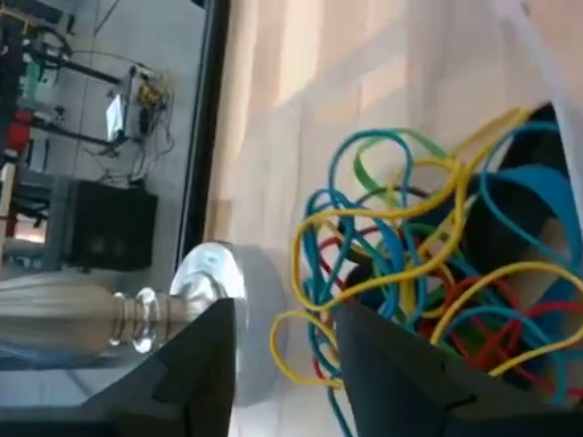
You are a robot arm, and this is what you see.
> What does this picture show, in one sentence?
Dark gripper fingers reach toward a tangle of colourful rubber bands on a light wooden surface, with a shiny silver metal object on the left and a cluttered floor in the background.
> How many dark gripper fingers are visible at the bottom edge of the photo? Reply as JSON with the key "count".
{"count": 2}
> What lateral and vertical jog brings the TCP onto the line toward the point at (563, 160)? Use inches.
3.9in to the right, then 1.3in up
